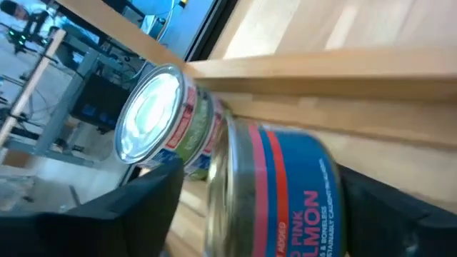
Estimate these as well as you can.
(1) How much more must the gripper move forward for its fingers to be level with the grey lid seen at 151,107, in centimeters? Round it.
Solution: 7 centimeters
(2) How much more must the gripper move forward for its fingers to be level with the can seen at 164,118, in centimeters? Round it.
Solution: 5 centimeters
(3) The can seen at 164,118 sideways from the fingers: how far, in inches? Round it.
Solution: Left 2 inches
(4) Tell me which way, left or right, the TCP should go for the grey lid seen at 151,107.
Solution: Left
